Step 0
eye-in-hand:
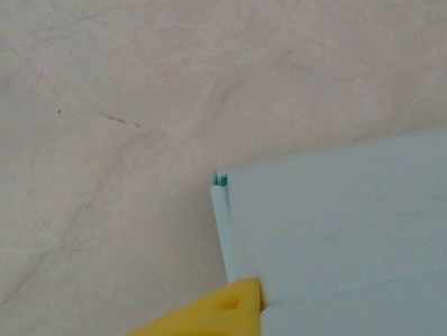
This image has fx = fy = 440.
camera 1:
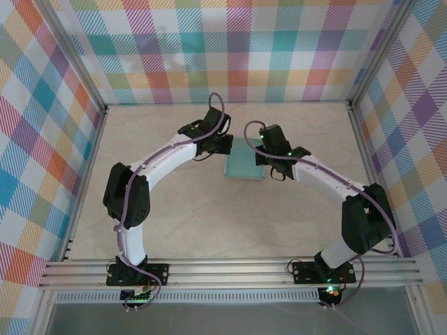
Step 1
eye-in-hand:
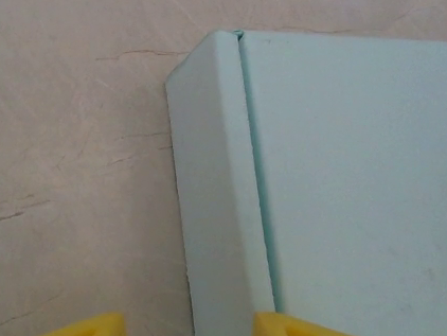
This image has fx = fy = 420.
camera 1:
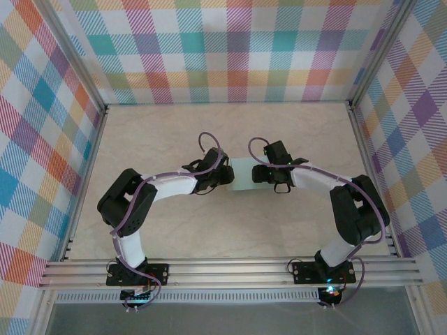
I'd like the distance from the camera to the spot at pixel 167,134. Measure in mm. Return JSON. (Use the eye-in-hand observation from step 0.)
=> {"answer_mm": 237}
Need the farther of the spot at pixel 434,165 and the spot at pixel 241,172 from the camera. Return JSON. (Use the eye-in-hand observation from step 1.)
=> {"answer": "spot at pixel 434,165"}
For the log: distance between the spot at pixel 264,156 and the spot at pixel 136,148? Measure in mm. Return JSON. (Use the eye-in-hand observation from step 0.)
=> {"answer_mm": 68}
